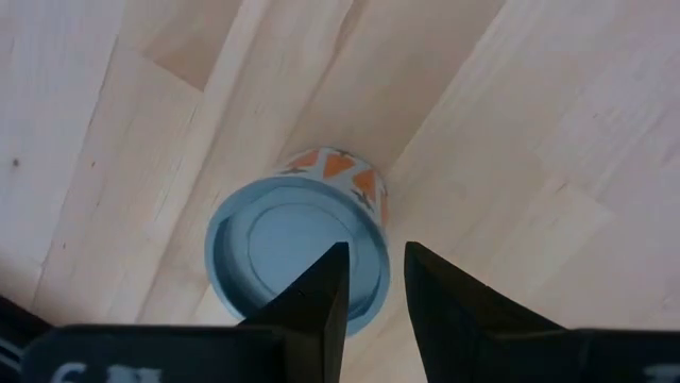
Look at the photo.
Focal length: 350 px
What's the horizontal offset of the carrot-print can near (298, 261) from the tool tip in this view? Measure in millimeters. left: 26 mm
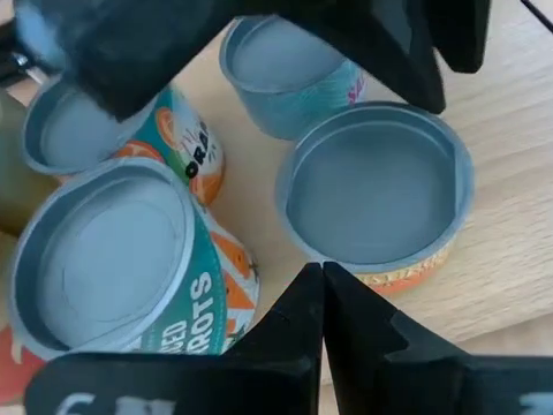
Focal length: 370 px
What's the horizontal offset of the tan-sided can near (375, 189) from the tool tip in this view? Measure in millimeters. right: 20 mm
